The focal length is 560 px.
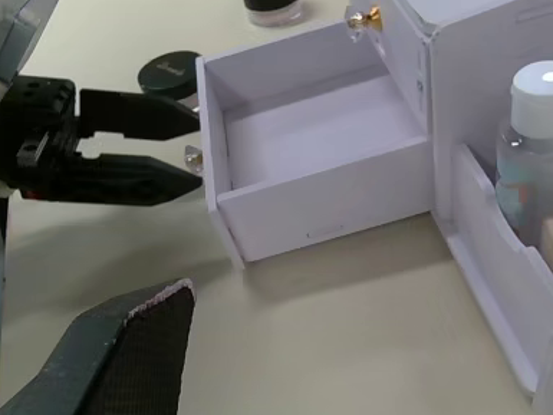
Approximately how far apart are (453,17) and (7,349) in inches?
11.15

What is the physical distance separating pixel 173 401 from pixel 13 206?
369 millimetres

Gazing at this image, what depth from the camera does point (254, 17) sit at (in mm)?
521

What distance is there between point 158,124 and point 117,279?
3.99 inches

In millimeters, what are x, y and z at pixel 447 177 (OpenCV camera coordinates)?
(85, -15, 276)

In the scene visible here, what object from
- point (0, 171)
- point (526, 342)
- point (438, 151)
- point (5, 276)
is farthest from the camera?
point (5, 276)

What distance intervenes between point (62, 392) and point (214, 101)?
1.072ft

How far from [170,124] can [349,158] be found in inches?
5.53

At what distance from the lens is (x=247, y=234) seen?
301mm

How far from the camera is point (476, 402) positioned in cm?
23.2

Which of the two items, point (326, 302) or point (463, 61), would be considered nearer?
point (463, 61)

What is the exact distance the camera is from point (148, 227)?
362 mm

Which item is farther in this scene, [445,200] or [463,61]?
[445,200]

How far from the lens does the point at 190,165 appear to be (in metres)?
0.373

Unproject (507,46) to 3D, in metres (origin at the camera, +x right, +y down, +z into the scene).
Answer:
(0.097, -0.068, 0.232)

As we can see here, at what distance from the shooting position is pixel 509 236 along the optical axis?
0.220m

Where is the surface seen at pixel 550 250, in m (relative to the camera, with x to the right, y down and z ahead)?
(0.102, 0.016, 0.200)

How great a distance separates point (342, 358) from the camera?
0.867 feet

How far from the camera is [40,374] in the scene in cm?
6.6

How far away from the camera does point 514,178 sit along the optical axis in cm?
21.7

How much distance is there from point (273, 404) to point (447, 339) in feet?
0.285

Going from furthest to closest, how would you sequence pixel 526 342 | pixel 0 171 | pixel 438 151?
pixel 0 171, pixel 438 151, pixel 526 342

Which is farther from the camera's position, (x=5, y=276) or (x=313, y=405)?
(x=5, y=276)
